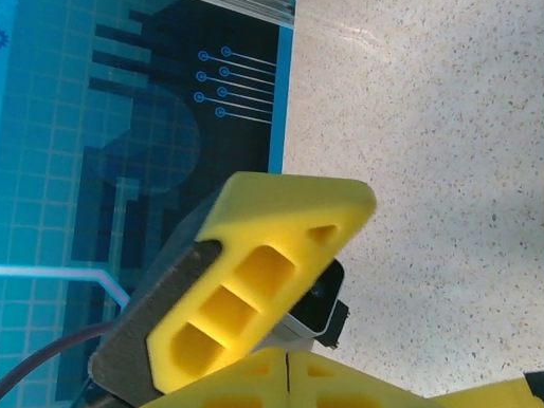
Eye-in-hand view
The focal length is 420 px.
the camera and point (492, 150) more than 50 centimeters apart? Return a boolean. false
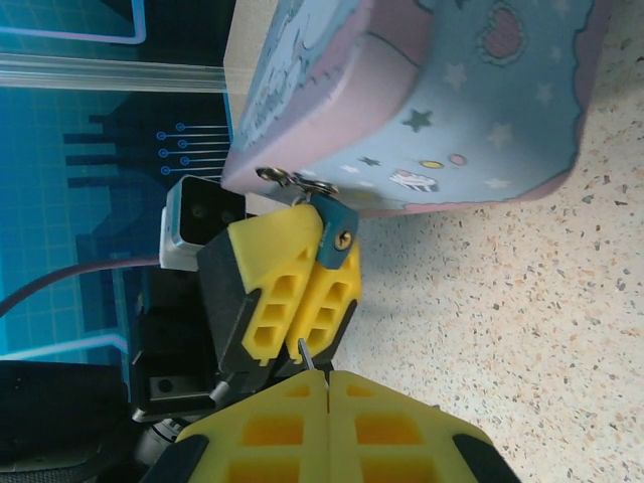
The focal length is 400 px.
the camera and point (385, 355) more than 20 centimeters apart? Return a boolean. true
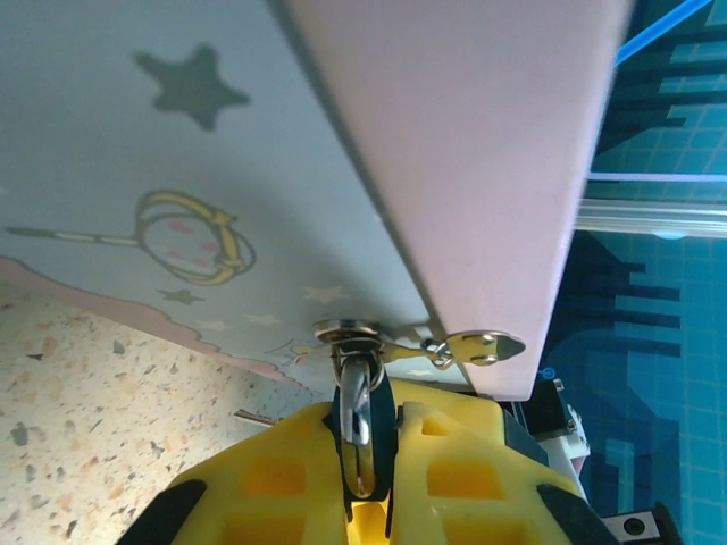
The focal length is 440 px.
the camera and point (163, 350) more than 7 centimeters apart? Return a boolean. true
